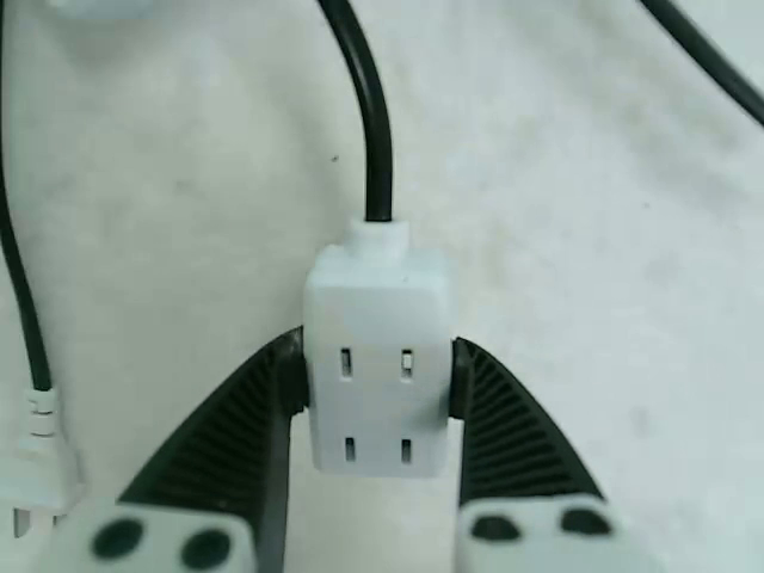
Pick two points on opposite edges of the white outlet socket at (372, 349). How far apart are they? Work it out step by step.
Real size ≈ 3.3 cm
Endpoints: (303, 349), (450, 349)
Size in pixels = 450 - 303 = 147 px
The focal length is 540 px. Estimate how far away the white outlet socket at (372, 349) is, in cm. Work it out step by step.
Depth = focal length × real size / size in pixels = 540 × 3.3 / 147 = 12.1 cm
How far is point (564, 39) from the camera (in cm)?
11.3
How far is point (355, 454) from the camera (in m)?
0.128
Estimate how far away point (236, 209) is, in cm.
13.2
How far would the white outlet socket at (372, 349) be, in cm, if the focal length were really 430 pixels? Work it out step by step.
Depth = focal length × real size / size in pixels = 430 × 3.3 / 147 = 9.7 cm
